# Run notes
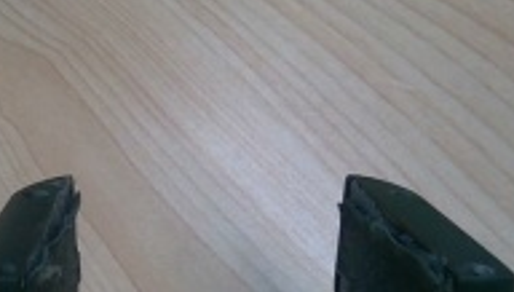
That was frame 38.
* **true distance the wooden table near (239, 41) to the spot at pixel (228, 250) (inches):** 3
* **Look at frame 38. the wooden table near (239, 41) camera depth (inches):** 7
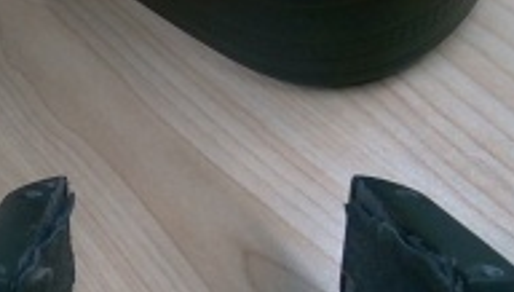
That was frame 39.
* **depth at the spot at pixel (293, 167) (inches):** 6
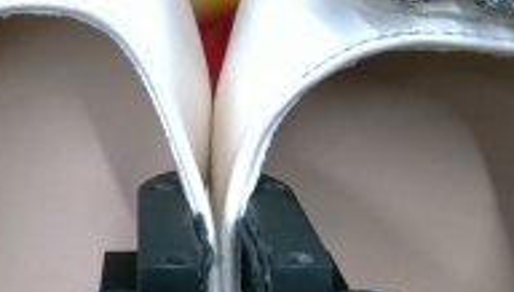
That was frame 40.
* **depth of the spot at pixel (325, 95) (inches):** 6
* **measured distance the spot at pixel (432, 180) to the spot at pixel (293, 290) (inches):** 3
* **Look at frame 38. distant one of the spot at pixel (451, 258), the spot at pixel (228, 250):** spot at pixel (228, 250)
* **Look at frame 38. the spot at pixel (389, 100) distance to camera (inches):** 7
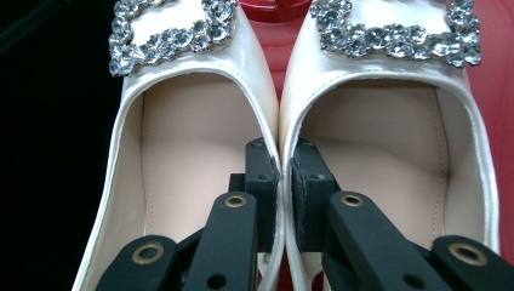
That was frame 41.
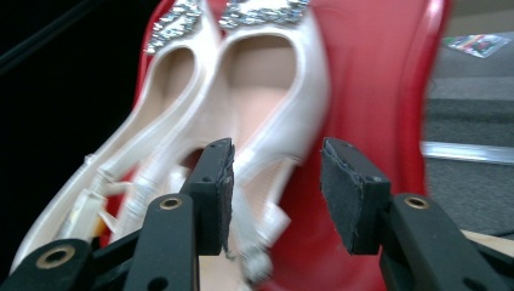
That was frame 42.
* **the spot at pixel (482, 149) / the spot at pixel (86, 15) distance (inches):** 73
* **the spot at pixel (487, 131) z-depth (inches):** 49
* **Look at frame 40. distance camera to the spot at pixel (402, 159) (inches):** 6
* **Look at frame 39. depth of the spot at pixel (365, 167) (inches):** 6
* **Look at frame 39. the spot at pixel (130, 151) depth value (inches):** 6
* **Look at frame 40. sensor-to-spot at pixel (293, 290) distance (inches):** 3
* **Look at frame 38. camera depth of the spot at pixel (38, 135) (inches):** 7
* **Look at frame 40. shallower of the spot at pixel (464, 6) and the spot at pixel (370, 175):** spot at pixel (464, 6)
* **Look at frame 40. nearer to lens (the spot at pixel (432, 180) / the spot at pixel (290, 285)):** spot at pixel (290, 285)
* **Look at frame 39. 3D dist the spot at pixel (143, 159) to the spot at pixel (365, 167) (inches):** 2
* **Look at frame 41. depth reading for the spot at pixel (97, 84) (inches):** 45
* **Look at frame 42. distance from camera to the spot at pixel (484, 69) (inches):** 59
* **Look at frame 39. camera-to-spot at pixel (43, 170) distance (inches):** 6
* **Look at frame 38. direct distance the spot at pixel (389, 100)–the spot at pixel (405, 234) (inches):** 4
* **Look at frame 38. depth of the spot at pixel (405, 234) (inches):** 3
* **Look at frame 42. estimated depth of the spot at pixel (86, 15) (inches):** 44
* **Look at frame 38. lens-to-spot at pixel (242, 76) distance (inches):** 7
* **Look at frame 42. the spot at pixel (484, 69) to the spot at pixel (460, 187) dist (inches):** 32
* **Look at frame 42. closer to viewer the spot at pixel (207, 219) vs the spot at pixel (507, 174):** spot at pixel (207, 219)
